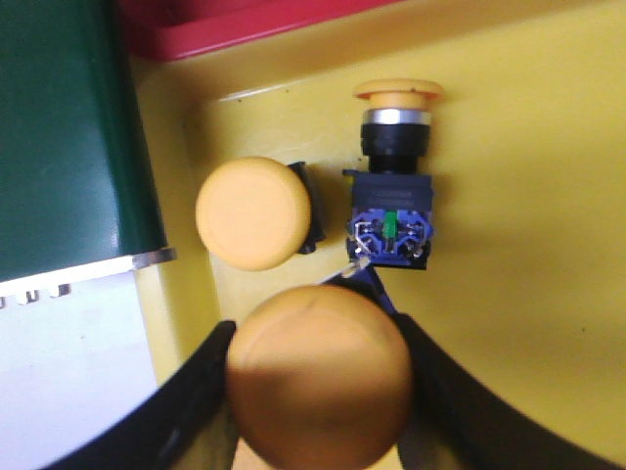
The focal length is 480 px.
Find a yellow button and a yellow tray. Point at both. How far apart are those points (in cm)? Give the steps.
Yellow button: at (252, 206), depth ≈ 15.6 cm
Yellow tray: at (520, 293), depth ≈ 22.2 cm
Difference across the image ≈ 12.1 cm
Depth difference = 22.2 - 15.6 = 6.6 cm
Total distance = √(difference across the image² + depth difference²) = √(12.1² + 6.6²) = 13.8 cm
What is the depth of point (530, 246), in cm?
22.1
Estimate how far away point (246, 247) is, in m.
0.157
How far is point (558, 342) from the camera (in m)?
0.221
